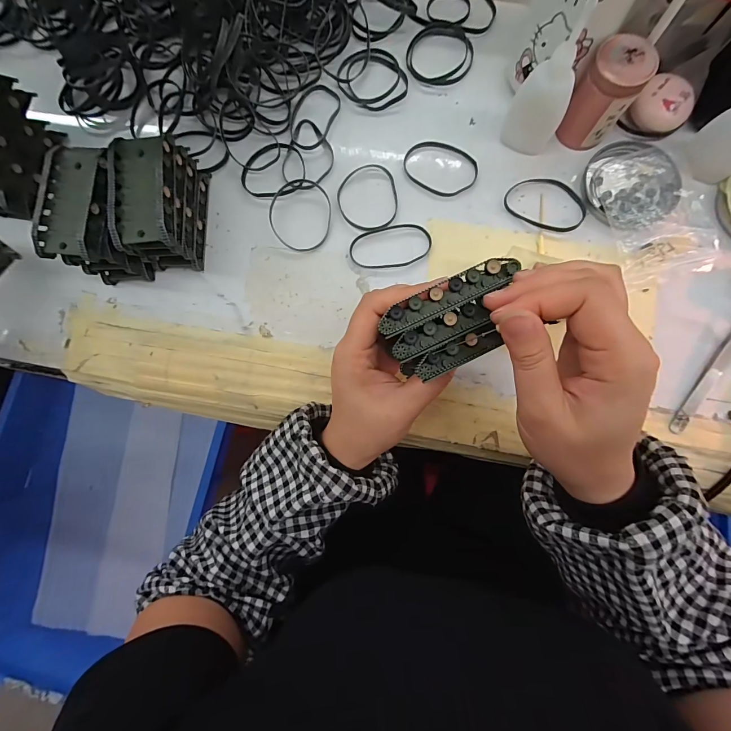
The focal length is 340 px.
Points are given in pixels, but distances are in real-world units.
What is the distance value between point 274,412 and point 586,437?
22.7 centimetres

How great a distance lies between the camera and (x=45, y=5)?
36.0cm

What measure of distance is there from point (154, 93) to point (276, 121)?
0.439 feet

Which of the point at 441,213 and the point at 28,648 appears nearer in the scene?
the point at 441,213

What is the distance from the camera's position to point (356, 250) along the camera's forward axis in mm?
313

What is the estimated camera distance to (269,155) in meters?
0.328

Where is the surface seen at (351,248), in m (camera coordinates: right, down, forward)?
(-0.013, -0.107, 0.314)

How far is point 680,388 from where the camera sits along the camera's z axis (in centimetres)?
28.0

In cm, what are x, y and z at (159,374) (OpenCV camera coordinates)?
(-18.1, 0.8, 30.2)

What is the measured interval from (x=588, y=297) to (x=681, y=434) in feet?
0.700

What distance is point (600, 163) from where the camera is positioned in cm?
30.9

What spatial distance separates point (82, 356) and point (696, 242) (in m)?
0.552

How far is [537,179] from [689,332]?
186mm

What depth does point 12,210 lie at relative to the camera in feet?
1.050

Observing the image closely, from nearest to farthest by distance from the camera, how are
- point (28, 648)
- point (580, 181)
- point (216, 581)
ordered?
point (216, 581), point (580, 181), point (28, 648)

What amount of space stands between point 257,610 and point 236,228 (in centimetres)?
33.3

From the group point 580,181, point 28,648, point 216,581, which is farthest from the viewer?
point 28,648

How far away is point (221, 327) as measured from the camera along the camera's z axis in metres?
0.312

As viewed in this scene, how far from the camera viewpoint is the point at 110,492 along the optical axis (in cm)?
59.2

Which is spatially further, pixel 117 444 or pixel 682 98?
pixel 117 444

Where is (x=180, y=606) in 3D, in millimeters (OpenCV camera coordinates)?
(-137, 179, 255)

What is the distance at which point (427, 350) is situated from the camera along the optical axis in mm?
208
